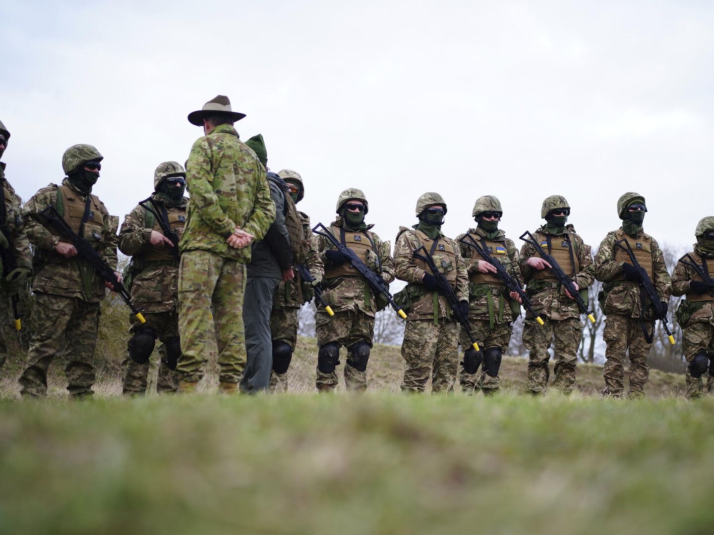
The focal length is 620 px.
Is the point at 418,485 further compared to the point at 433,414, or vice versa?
the point at 433,414

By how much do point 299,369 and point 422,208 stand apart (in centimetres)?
967

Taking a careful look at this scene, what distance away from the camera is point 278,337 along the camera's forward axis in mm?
8163

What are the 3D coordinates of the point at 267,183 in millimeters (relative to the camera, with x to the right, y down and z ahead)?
(-853, -809, 5940)

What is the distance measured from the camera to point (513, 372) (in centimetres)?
2326

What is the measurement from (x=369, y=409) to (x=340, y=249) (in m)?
6.62

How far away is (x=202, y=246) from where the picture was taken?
528cm

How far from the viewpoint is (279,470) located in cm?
193

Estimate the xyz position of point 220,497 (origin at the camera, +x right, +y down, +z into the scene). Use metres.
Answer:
(-0.38, 0.64, 1.73)

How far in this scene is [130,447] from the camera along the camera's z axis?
210cm

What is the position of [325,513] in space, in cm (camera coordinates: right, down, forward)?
(-9, 66, 167)

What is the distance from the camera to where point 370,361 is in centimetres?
2340

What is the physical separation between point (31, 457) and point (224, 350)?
11.7ft

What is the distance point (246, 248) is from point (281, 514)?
4.07m

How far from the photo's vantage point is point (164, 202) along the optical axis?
8.19m

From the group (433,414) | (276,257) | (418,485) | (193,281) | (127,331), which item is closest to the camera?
(418,485)

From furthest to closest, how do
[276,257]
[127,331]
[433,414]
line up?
[127,331]
[276,257]
[433,414]

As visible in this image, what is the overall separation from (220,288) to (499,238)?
6.49 meters

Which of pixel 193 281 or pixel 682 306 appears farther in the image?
pixel 682 306

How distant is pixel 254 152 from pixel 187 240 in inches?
49.5

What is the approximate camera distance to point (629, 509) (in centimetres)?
182

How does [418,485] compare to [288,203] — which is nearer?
[418,485]

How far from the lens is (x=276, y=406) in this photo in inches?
125
